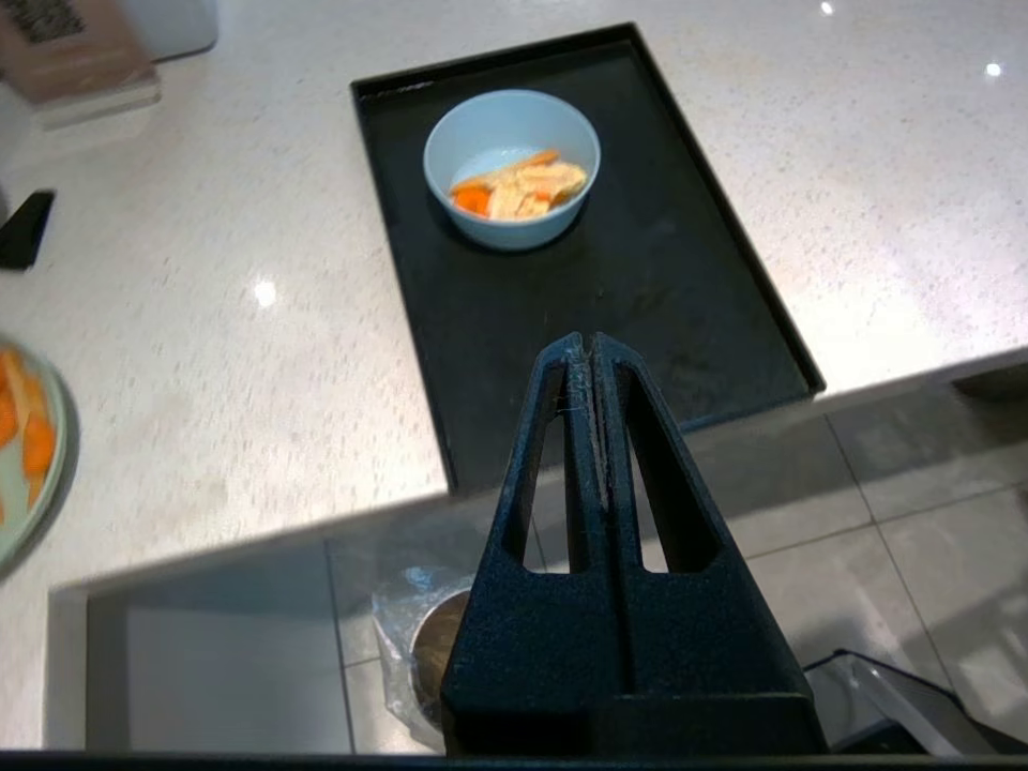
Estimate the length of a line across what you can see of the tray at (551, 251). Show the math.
Actual size: about 25.3 cm
Edges: (401, 289), (731, 207)
Size in the image = sqrt((731 - 401)^2 + (289 - 207)^2) = 340 px
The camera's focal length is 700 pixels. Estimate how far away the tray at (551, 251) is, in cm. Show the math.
Depth = focal length * actual size / size in the image = 700 * 25.3 / 340 = 52.1 cm
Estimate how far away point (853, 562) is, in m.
1.22
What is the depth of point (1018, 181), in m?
0.55
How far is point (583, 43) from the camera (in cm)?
58.8
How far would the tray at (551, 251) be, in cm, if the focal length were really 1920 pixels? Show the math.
Depth = focal length * actual size / size in the image = 1920 * 25.3 / 340 = 142.9 cm
